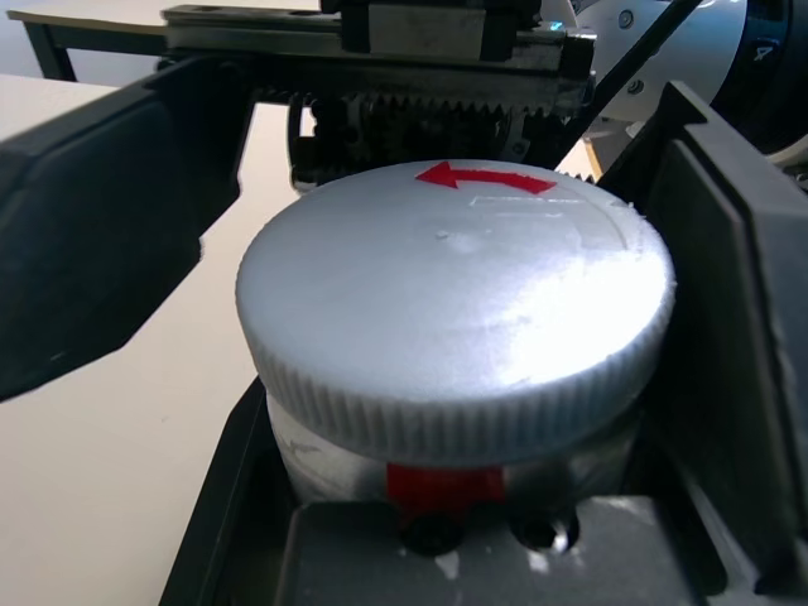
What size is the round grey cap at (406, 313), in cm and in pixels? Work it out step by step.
Actual span: about 6.5 cm
Edges: (239, 313), (669, 313)
Apparent span = 669 - 239 = 430 px
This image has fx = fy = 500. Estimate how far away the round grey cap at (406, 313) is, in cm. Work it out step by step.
Depth = focal length * actual span / apparent span = 500 * 6.5 / 430 = 7.6 cm
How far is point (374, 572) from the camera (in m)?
0.066
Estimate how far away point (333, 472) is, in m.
0.080
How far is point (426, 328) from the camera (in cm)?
7.2
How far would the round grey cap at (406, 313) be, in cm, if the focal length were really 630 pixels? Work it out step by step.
Depth = focal length * actual span / apparent span = 630 * 6.5 / 430 = 9.5 cm
